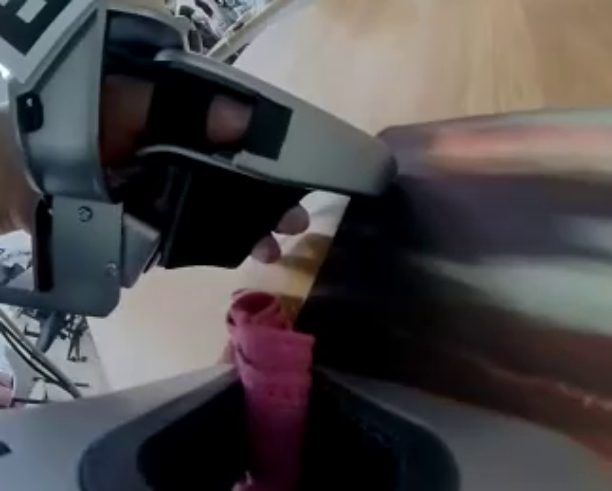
Input: What is the distance between the camera and pixel [184, 38]?
Options: 8 cm | 4 cm
Output: 8 cm
Input: Would you say pixel [205, 139] or pixel [463, 101] is farther from the camera?
Options: pixel [205, 139] | pixel [463, 101]
Output: pixel [463, 101]
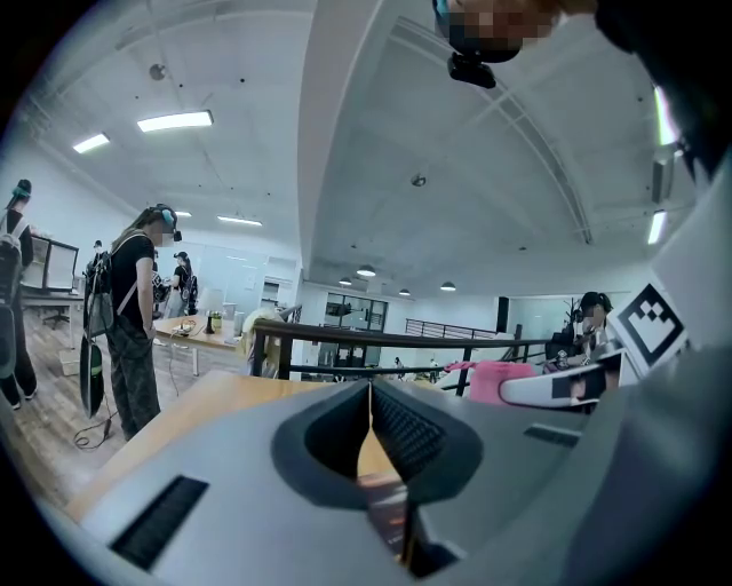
Input: What is the distance between the camera and pixel [464, 212]?
Options: 321 cm | 699 cm
Output: 321 cm
Input: Would you say pixel [253, 276] or pixel [317, 173] is farther from the camera?
Options: pixel [317, 173] | pixel [253, 276]
Output: pixel [253, 276]
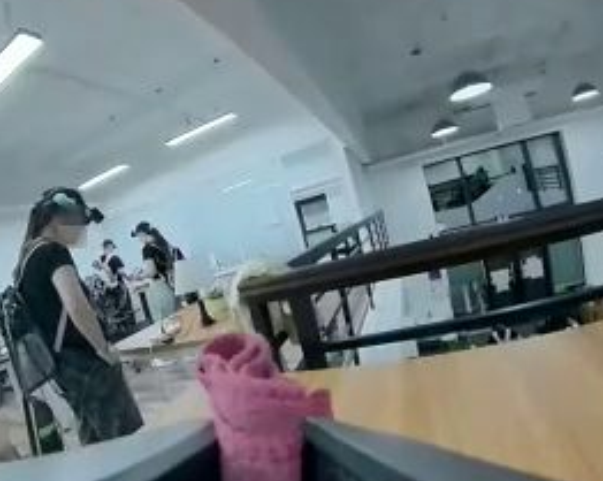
Input: What is the distance between the camera and pixel [24, 272]?
Options: 111 cm | 59 cm
Output: 111 cm
Input: Would you say pixel [49, 210] or pixel [247, 47] is farther from the camera?
Options: pixel [247, 47] | pixel [49, 210]
Output: pixel [247, 47]
